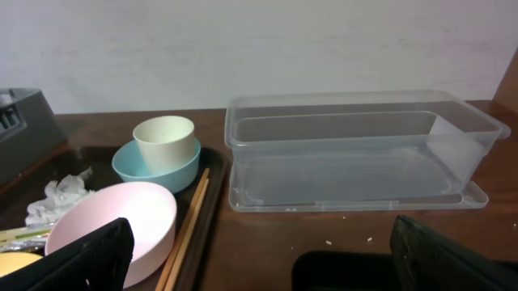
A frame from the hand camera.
Relative to the jaws, the side-to-side position of the small white cup is 114 millimeters left.
Distance from the fingertips to the light blue bowl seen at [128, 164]: 325 millimeters.
The small white cup lies ahead of the gripper tips, along the gripper axis, by 210 millimeters.
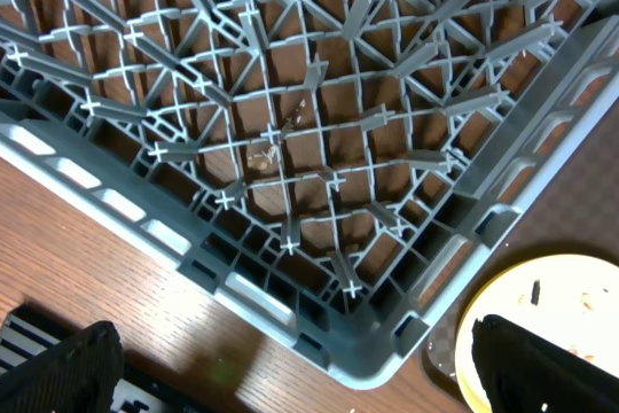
Relative to the jaws, the side-to-side position of the grey dish rack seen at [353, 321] is 55 millimeters right.
The grey dish rack lies ahead of the gripper tips, along the gripper axis, by 178 millimeters.
